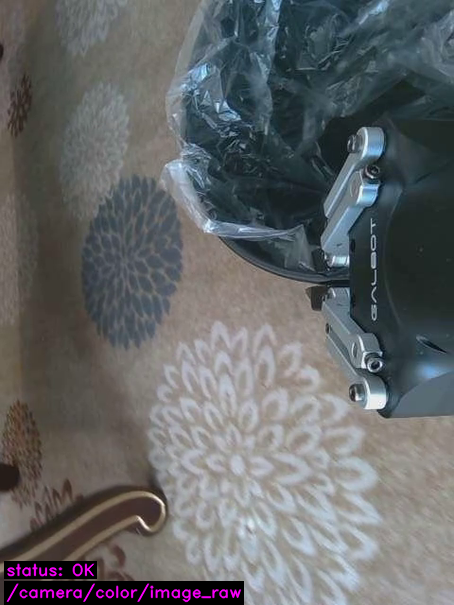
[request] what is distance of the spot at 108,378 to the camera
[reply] 836 millimeters.
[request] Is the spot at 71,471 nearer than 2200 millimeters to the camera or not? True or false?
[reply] True.
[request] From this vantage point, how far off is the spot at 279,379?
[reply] 550 millimeters.
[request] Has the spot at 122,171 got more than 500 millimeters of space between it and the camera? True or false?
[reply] True.
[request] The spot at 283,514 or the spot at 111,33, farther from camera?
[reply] The spot at 111,33.
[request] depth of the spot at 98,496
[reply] 626 millimeters.
